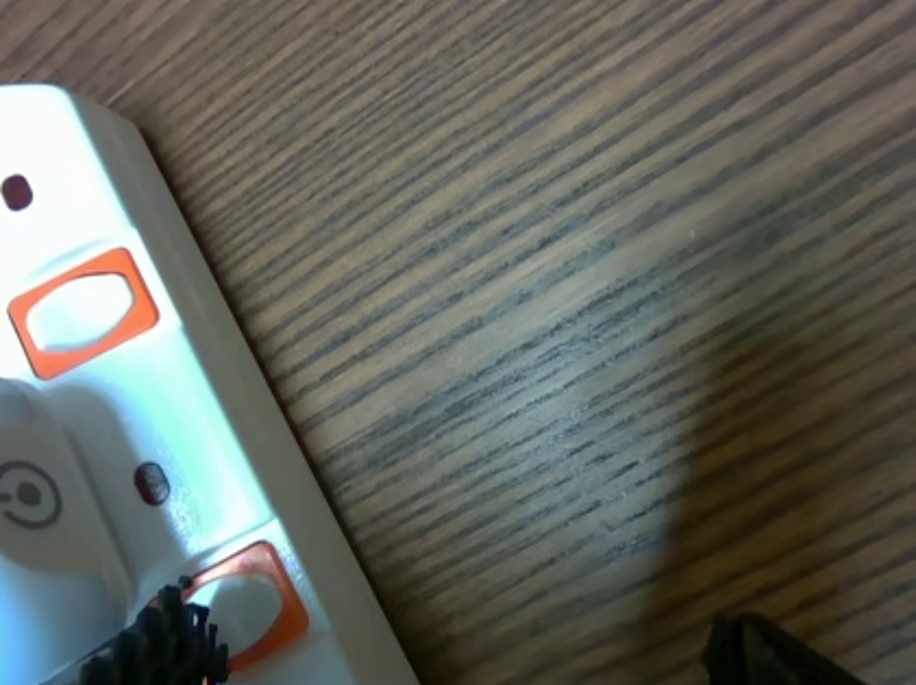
Compute the distance along the gripper's forward axis from the finger tips to the orange switch @ x=268, y=609. In centimetres, please. Leave out the unit. Answer: 1.1
What is the lateral distance, with direction, from the gripper tips to the orange switch @ x=268, y=609 (centimetres)? Leave out the unit. Use signs: + is right. Answer: -3.1
